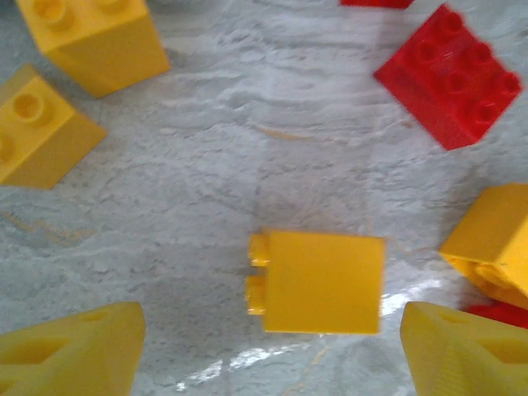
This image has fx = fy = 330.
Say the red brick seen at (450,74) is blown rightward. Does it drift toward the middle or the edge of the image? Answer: The edge.
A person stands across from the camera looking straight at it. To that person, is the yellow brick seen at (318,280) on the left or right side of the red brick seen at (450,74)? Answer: Right.
